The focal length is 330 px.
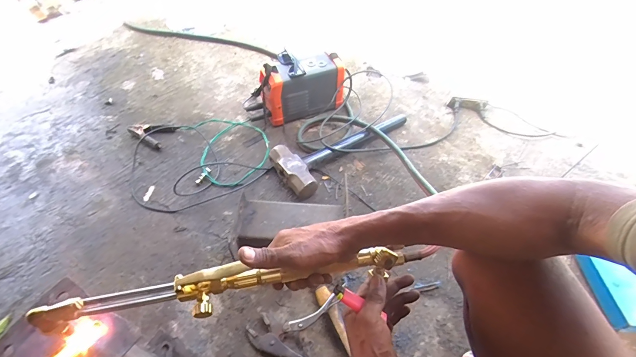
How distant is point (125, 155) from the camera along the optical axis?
93.8 centimetres

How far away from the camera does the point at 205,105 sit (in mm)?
1065

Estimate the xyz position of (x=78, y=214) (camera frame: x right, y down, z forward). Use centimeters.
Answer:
(-60.5, 9.0, 83.7)

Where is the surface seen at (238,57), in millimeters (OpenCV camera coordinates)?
(-295, -452, 1225)

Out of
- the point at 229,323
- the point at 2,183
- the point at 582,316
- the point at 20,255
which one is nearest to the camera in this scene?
the point at 582,316

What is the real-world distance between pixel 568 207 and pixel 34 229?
1.055 m

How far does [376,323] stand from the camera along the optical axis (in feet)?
1.248

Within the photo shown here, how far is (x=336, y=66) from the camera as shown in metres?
0.942

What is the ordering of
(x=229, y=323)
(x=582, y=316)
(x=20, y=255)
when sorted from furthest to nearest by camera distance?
(x=20, y=255) > (x=229, y=323) > (x=582, y=316)

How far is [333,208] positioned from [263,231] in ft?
0.517

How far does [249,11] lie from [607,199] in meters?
1.336

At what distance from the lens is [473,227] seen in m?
0.333

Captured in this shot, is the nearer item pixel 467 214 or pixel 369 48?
pixel 467 214

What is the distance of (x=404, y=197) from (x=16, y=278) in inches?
36.02

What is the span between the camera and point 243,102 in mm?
1067

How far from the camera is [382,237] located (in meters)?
0.376

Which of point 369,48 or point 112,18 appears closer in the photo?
point 369,48

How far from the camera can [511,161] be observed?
2.958 ft

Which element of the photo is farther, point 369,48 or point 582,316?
point 369,48

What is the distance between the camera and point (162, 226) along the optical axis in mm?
809

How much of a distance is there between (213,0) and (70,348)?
1.286 m

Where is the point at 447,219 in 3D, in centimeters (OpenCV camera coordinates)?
(13.6, 4.4, 34.5)

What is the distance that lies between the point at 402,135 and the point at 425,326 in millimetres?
542
